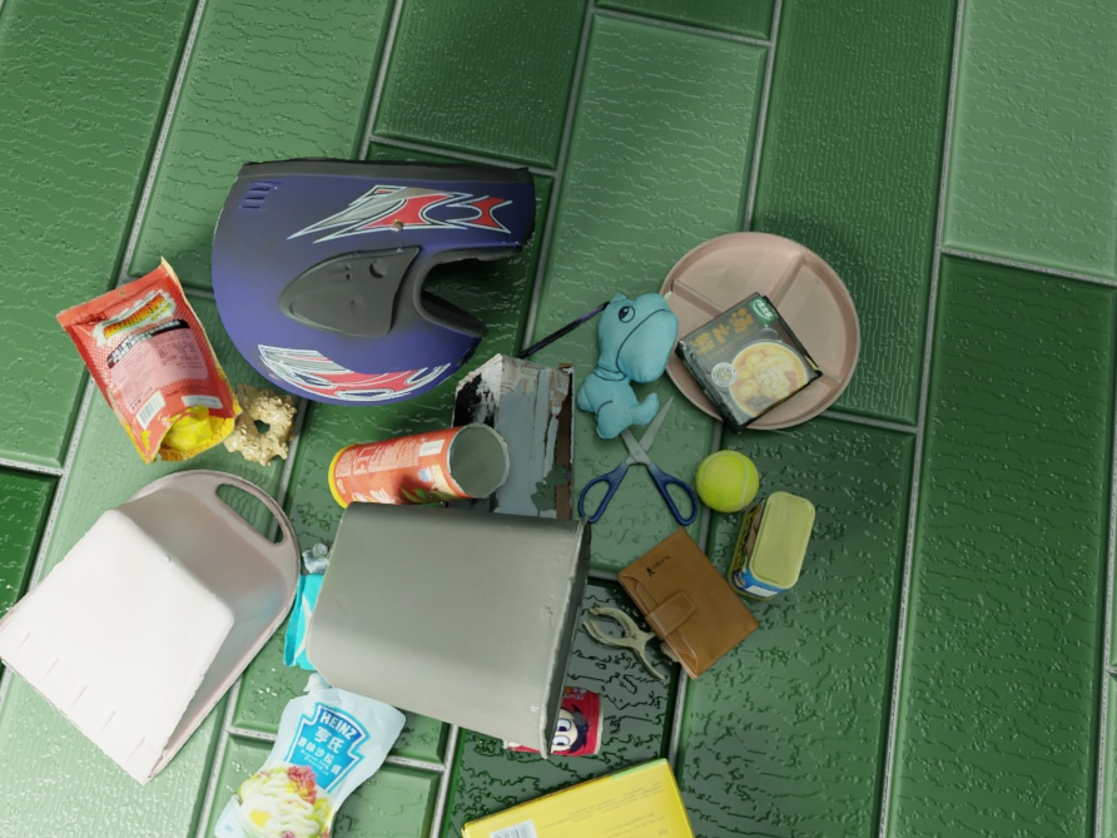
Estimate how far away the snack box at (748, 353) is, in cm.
122.3
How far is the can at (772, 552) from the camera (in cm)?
118.2
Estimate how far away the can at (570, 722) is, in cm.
113.2
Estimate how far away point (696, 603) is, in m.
1.160
